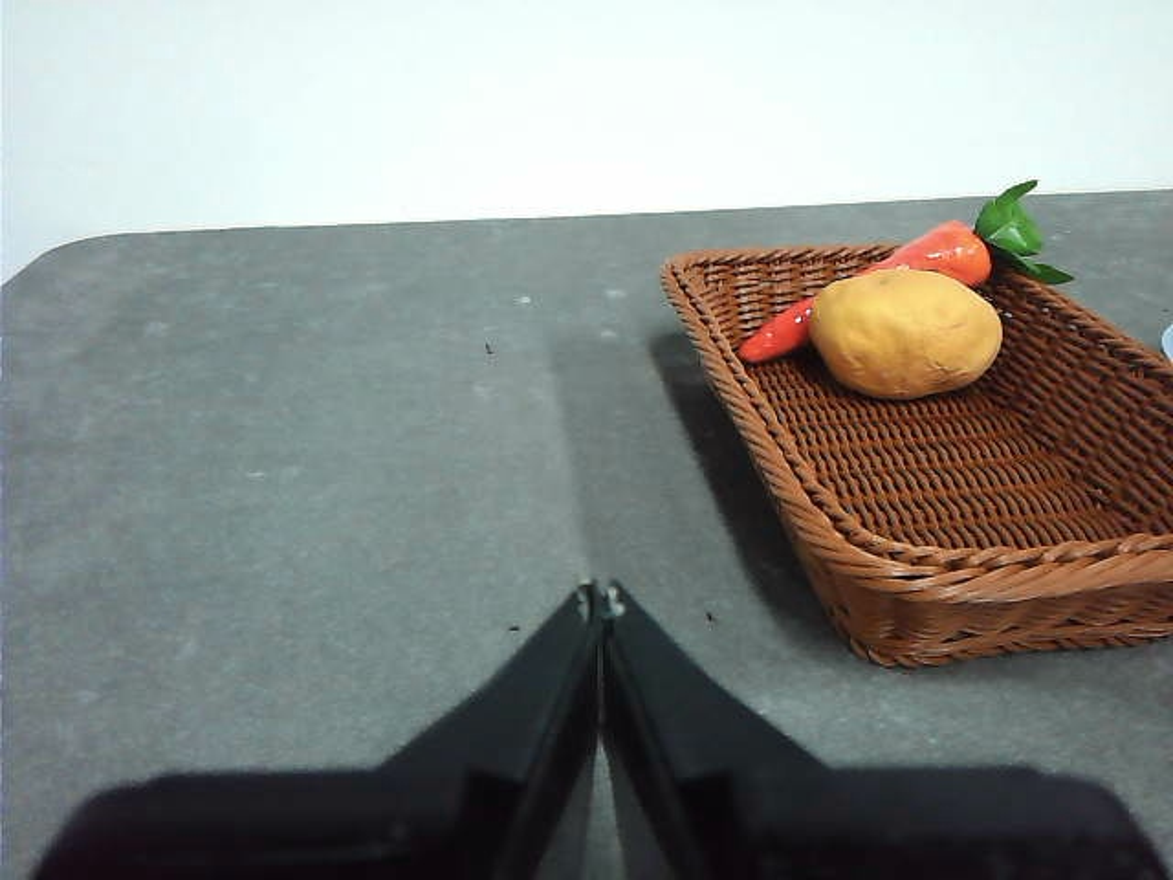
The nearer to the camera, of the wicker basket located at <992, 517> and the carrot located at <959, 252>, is the wicker basket.
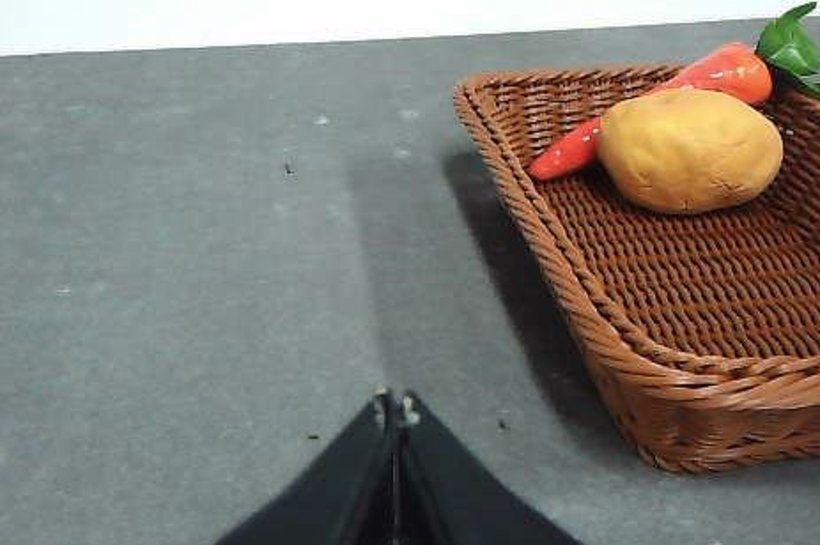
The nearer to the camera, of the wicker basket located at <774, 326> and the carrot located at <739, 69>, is the wicker basket.
